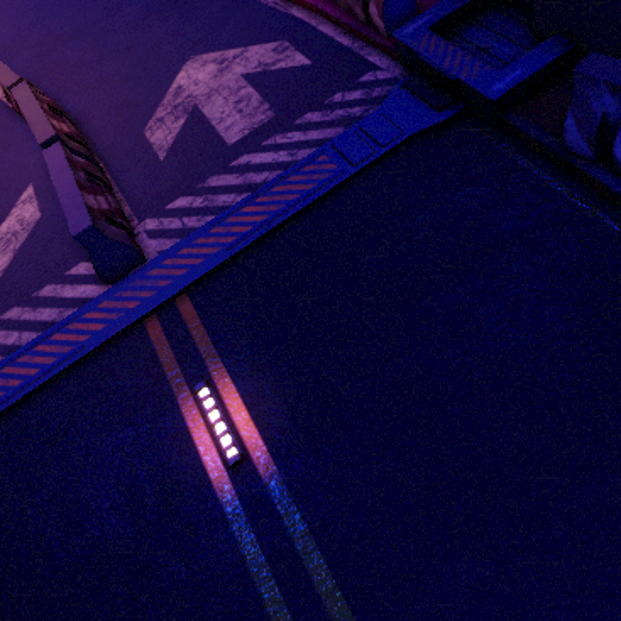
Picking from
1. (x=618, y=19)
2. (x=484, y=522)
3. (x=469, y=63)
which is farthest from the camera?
(x=469, y=63)

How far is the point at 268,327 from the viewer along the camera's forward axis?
6.63 m

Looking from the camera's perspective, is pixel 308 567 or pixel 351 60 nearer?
pixel 308 567

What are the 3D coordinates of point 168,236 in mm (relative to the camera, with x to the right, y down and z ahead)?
(-1964, -1008, 8468)

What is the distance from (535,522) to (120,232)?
6664mm

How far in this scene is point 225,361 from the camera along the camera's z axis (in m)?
6.59

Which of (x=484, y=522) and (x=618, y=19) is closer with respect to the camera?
(x=484, y=522)

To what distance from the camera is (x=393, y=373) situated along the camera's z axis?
5539 mm

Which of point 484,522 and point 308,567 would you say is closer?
point 484,522

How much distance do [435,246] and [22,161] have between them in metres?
8.75

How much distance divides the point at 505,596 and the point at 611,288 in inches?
123

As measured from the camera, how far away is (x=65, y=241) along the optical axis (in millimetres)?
9443

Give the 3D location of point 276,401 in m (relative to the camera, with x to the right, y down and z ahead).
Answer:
(-0.33, 1.02, 5.94)

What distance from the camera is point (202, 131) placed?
9791 mm

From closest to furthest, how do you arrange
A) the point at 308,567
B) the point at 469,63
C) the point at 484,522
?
the point at 484,522 < the point at 308,567 < the point at 469,63

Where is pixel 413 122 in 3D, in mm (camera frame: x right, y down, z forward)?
(1466, -2524, 7629)

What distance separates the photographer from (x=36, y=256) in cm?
951

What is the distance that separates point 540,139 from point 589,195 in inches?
38.4

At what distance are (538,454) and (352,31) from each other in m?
7.95

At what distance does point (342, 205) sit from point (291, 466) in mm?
3575

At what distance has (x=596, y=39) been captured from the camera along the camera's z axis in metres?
6.39

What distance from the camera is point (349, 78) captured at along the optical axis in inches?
355

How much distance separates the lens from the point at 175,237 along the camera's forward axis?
27.5 feet
